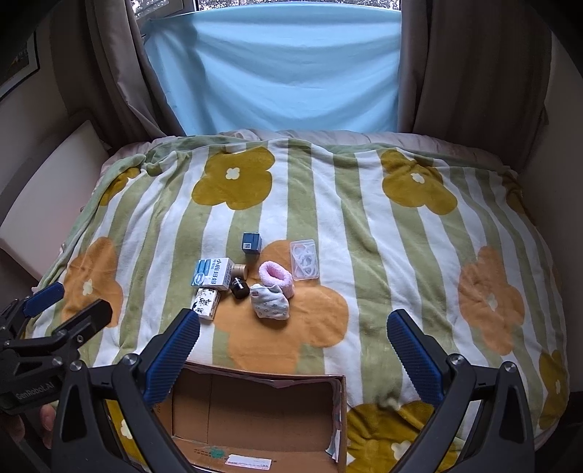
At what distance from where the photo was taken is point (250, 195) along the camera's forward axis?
588 millimetres

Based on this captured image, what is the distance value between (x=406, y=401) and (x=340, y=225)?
1.354 ft

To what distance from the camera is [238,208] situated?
569 millimetres

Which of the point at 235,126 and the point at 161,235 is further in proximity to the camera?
the point at 235,126

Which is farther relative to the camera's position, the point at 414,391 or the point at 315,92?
the point at 315,92

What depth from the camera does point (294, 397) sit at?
0.325 metres

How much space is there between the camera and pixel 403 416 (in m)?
0.272

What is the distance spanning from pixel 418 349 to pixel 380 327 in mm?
326

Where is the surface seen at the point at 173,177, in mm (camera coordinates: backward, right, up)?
(-655, -403, 243)

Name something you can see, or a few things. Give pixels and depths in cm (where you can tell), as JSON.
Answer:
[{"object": "small tan cylinder", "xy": [240, 269], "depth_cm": 45.9}, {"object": "blue-white carton", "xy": [213, 273], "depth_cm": 44.8}, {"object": "dark blue cube box", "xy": [251, 242], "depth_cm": 46.5}, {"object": "clear plastic case", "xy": [305, 259]}, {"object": "pink-lined baby bootie", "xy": [273, 291], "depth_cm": 39.0}, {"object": "green-striped flowered blanket", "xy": [382, 254], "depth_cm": 46.1}]

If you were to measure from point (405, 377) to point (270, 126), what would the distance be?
1100mm

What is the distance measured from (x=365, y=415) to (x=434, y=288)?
0.289m

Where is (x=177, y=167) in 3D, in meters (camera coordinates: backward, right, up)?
(-0.664, -0.394, 0.279)

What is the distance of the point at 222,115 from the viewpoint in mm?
913

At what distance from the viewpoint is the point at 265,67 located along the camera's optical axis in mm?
714

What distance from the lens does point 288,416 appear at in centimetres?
30.6

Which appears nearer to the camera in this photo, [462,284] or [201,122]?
[462,284]

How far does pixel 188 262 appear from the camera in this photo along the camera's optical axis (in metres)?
0.493
